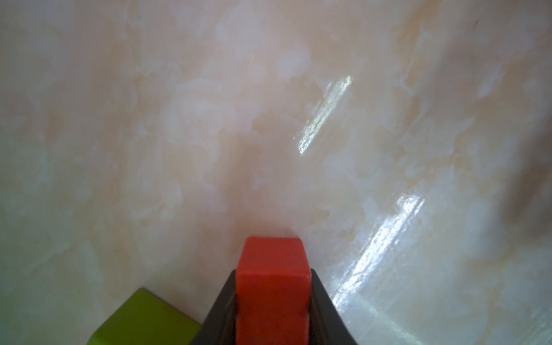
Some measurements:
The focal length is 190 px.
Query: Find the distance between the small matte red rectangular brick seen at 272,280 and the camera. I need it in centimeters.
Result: 7.4 cm
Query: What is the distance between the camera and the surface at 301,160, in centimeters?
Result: 9.7 cm
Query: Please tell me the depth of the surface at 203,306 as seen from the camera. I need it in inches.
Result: 4.2 in
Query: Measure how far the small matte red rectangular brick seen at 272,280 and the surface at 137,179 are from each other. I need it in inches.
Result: 3.3 in
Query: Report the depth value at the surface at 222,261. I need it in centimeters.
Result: 10.4 cm
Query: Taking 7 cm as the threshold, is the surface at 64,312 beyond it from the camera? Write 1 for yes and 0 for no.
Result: 1
